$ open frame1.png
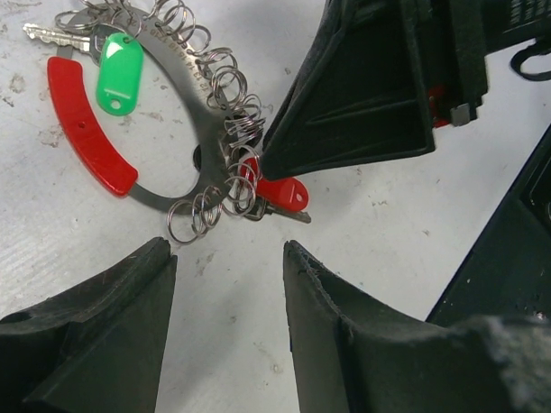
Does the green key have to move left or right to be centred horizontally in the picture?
right
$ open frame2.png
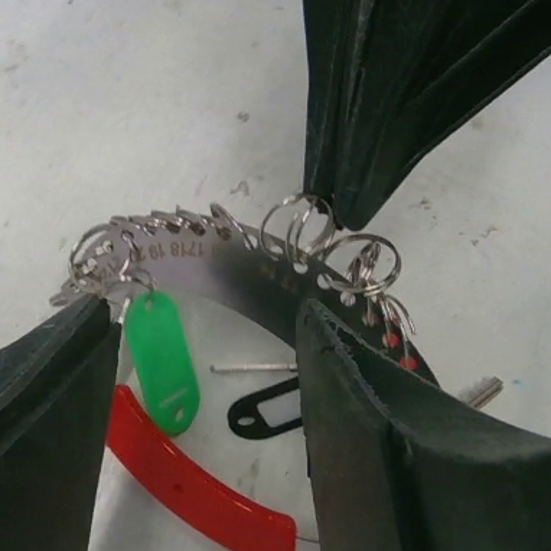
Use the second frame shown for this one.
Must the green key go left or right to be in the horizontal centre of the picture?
right
